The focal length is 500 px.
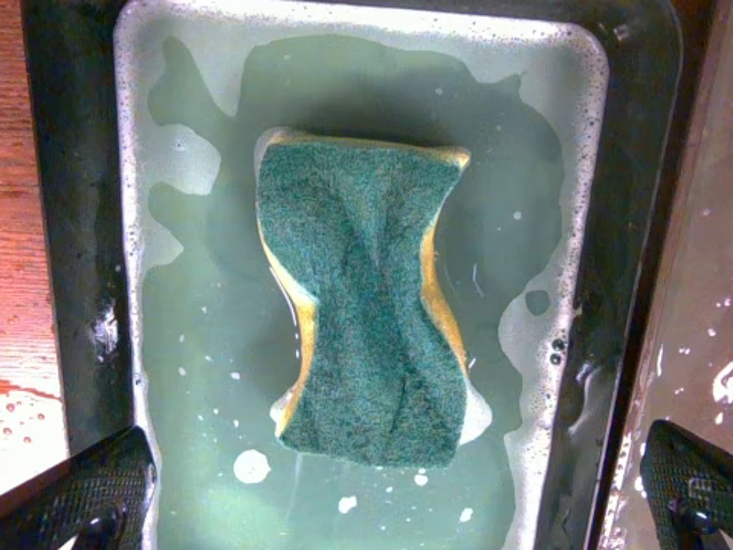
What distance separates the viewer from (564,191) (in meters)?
0.18

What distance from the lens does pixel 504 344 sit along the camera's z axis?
199mm

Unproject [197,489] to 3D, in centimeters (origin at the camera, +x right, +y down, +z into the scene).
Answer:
(-7.4, 9.4, 22.2)

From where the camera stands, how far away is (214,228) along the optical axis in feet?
0.64

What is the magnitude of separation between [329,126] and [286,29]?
0.116ft

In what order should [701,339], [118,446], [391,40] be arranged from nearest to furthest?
[118,446], [391,40], [701,339]

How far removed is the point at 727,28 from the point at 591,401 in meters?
0.15

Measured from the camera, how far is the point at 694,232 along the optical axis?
18.8 centimetres

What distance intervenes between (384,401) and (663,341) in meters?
0.12

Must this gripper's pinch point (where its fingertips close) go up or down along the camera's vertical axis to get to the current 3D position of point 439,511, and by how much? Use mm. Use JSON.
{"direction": "down", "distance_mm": 71}

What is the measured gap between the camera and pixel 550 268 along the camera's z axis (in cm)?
19.0

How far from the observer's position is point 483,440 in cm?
20.9

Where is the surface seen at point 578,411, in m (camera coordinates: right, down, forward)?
(0.088, 0.057, 0.199)

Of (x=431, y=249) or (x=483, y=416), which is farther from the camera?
(x=483, y=416)

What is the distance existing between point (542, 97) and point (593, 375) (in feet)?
0.36

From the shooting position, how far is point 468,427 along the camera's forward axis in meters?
0.21

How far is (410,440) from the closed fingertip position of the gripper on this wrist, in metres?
0.09

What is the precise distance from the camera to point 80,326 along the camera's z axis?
0.18 m

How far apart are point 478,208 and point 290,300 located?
0.256ft

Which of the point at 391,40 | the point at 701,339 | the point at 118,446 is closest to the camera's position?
the point at 118,446

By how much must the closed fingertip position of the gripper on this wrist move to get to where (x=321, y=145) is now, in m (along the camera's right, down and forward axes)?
(-0.020, -0.075, 0.066)

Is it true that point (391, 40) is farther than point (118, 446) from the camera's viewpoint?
Yes

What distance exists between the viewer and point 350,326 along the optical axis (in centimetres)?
17.3

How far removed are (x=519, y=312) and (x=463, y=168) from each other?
61mm

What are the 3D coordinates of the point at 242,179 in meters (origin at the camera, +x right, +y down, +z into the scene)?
(-0.046, -0.036, 0.189)

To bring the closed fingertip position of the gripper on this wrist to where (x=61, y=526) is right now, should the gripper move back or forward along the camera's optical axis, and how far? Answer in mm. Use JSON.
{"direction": "back", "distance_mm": 20}

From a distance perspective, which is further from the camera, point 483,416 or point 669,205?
point 483,416
